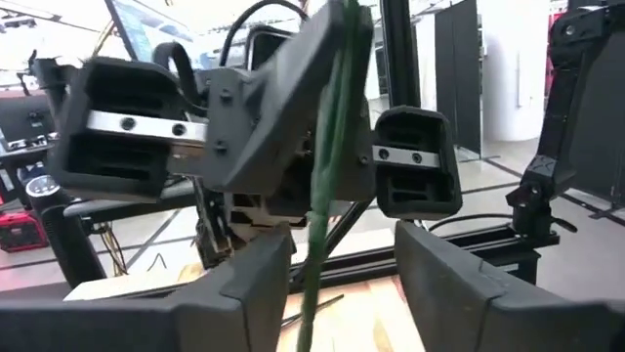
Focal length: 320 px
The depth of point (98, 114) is 128mm.
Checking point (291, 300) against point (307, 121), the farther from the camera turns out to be point (291, 300).
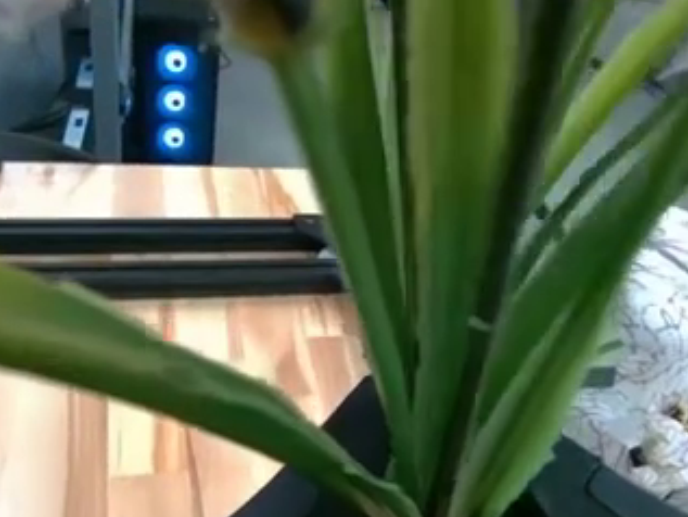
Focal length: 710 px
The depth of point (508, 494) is 73mm.
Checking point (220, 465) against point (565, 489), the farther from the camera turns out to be point (220, 465).
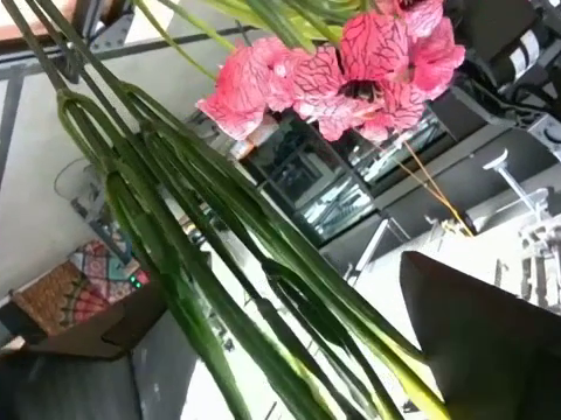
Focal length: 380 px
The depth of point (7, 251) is 3192mm.
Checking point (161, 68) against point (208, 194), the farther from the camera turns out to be point (161, 68).
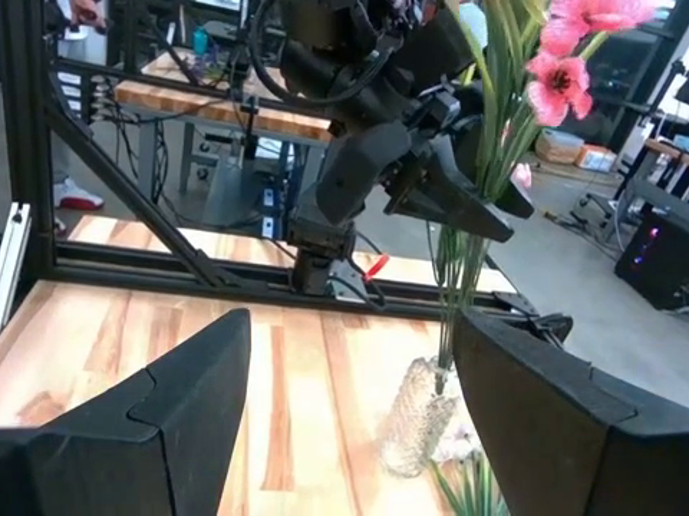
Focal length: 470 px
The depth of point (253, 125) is 1436mm.
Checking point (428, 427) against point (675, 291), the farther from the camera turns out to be point (675, 291).
